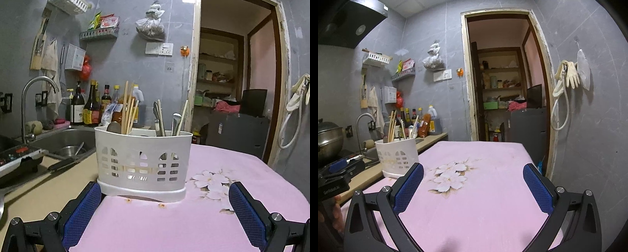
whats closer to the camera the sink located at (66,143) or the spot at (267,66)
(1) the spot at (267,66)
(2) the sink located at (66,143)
(2) the sink located at (66,143)

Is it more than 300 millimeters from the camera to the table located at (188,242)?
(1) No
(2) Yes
(1) No

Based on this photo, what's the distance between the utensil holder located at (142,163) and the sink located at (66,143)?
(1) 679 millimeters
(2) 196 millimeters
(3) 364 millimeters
(1) 679 millimeters

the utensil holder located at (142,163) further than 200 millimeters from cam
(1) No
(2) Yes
(2) Yes

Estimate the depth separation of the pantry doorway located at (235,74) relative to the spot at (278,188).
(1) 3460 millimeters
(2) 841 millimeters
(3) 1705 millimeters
(3) 1705 millimeters

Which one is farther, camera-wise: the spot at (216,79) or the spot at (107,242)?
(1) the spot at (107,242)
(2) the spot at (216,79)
(2) the spot at (216,79)

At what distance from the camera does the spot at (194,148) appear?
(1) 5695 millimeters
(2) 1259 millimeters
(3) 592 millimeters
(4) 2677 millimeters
(3) 592 millimeters

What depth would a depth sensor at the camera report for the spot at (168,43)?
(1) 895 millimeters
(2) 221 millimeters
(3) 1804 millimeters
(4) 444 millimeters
(1) 895 millimeters

